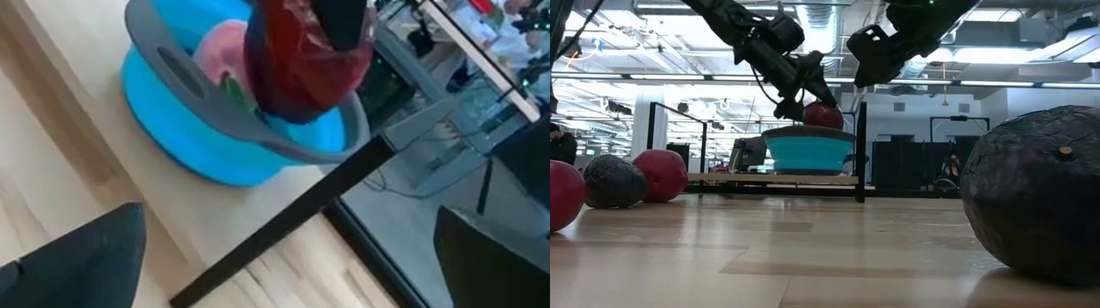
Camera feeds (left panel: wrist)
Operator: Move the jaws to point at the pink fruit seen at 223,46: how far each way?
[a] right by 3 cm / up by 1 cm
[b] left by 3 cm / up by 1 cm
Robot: b
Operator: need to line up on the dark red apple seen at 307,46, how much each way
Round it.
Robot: Right by 2 cm / up by 2 cm
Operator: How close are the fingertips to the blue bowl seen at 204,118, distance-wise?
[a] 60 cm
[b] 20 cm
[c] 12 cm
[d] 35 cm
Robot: c
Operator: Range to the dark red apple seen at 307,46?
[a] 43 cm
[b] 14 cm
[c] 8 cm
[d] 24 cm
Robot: d
